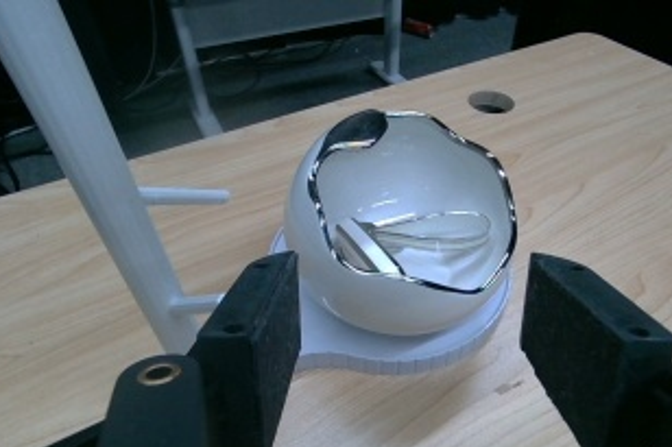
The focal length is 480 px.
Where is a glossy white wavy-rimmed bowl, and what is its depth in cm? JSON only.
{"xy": [391, 168], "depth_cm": 30.5}
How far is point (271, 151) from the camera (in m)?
0.44
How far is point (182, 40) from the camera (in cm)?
154.3
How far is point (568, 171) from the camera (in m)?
0.43
